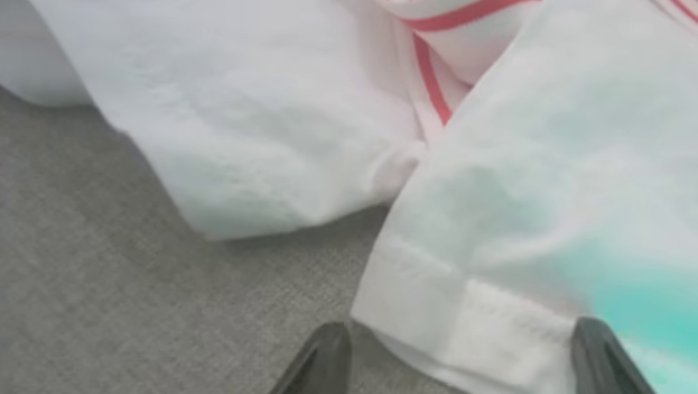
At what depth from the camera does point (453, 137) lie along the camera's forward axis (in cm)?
11.0

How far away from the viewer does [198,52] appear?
12.9cm

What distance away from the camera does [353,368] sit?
0.317 ft

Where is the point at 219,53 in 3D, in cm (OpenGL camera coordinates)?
(-2.7, 3.0, -13.1)

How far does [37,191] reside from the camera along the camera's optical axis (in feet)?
0.417

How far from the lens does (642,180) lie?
0.104 metres

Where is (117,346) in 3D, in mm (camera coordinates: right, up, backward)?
(-40, -26, -102)

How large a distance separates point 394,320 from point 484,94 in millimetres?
50

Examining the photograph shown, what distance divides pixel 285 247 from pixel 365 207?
0.75 inches

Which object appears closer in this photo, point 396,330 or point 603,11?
point 396,330

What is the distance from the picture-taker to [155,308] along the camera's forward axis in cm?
10.6

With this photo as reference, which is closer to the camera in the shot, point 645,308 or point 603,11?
point 645,308

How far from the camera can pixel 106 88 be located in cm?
11.6

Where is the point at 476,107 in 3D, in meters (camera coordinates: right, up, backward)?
(0.026, 0.018, -0.113)

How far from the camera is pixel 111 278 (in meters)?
0.111

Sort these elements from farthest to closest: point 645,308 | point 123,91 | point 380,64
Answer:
point 380,64
point 123,91
point 645,308

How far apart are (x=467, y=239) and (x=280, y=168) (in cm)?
3.9

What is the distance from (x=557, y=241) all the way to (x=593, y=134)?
0.026m

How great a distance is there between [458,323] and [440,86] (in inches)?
2.45

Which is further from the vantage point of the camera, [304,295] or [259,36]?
[259,36]

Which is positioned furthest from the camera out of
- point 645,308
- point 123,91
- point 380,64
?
point 380,64

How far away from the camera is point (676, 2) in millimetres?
128
